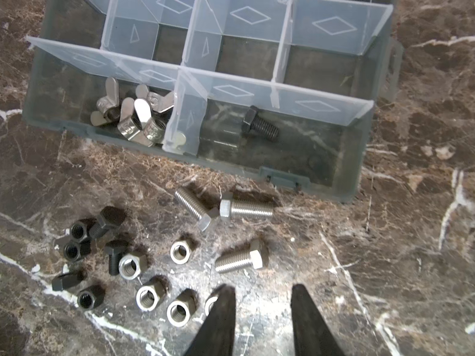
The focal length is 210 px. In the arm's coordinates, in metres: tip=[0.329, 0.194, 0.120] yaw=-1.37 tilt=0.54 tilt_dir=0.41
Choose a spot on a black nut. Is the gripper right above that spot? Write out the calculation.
Black nut: pixel (66, 281)
Going straight down, the gripper lands at: (277, 243)
Error right in the image ~ -0.217 m
Error up in the image ~ -0.040 m
Image right, in the arm's axes = (cos(yaw), sin(yaw)) = (cos(-1.37), sin(-1.37)) = (0.199, -0.980)
Image up, in the arm's axes = (-sin(yaw), cos(yaw)) = (0.980, 0.199)
Move = error right * image right + error up * image up = -0.217 * (0.199, -0.980) + (-0.040) * (0.980, 0.199) = (-0.082, 0.205) m
New position = tip + move = (0.329, 0.194) + (-0.082, 0.205) = (0.247, 0.399) m
Length of the move = sqrt((-0.082)**2 + 0.205**2) = 0.221 m
Lined up (within 0.02 m)? 0.221 >= 0.02, so no
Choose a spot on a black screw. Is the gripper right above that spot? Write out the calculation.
Black screw: pixel (252, 122)
Going straight down, the gripper lands at: (277, 243)
Error right in the image ~ -0.022 m
Error up in the image ~ 0.107 m
Image right, in the arm's axes = (cos(yaw), sin(yaw)) = (cos(-1.37), sin(-1.37)) = (0.199, -0.980)
Image up, in the arm's axes = (-sin(yaw), cos(yaw)) = (0.980, 0.199)
Move = error right * image right + error up * image up = -0.022 * (0.199, -0.980) + 0.107 * (0.980, 0.199) = (0.100, 0.043) m
New position = tip + move = (0.329, 0.194) + (0.100, 0.043) = (0.429, 0.237) m
Length of the move = sqrt(0.100**2 + 0.043**2) = 0.109 m
Lined up (within 0.02 m)? 0.109 >= 0.02, so no
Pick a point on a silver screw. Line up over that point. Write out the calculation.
Silver screw: pixel (232, 207)
Going straight down, the gripper lands at: (277, 243)
Error right in the image ~ -0.041 m
Error up in the image ~ 0.034 m
Image right, in the arm's axes = (cos(yaw), sin(yaw)) = (cos(-1.37), sin(-1.37)) = (0.199, -0.980)
Image up, in the arm's axes = (-sin(yaw), cos(yaw)) = (0.980, 0.199)
Move = error right * image right + error up * image up = -0.041 * (0.199, -0.980) + 0.034 * (0.980, 0.199) = (0.025, 0.047) m
New position = tip + move = (0.329, 0.194) + (0.025, 0.047) = (0.354, 0.241) m
Length of the move = sqrt(0.025**2 + 0.047**2) = 0.053 m
Already lined up (within 0.02 m)? 0.053 >= 0.02, so no
